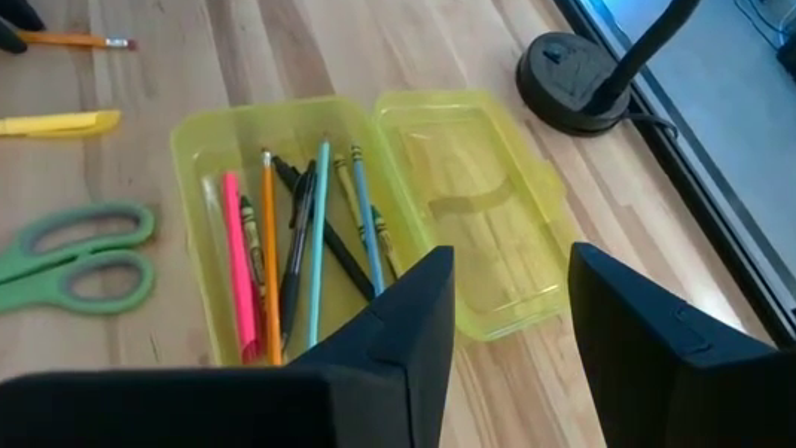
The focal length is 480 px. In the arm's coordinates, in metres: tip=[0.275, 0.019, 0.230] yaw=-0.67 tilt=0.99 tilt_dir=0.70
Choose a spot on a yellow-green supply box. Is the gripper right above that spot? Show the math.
Yellow-green supply box: pixel (203, 170)
Going straight down, the gripper lands at: (372, 418)
Error right in the picture: about -0.143 m
Error up in the picture: about 0.158 m
Picture right, in the arm's axes = (cos(yaw), sin(yaw)) = (cos(-0.67), sin(-0.67)) = (0.784, -0.621)
Picture up, in the arm's axes = (-sin(yaw), cos(yaw)) = (0.621, 0.784)
Move = error right * picture right + error up * picture up = -0.143 * (0.784, -0.621) + 0.158 * (0.621, 0.784) = (-0.014, 0.213) m
Target = tip + move = (0.275, 0.019) + (-0.014, 0.213) = (0.261, 0.232) m
Distance to move = sqrt((-0.014)^2 + 0.213^2) = 0.213 m
Lined up (within 0.02 m)? 0.213 >= 0.02, so no
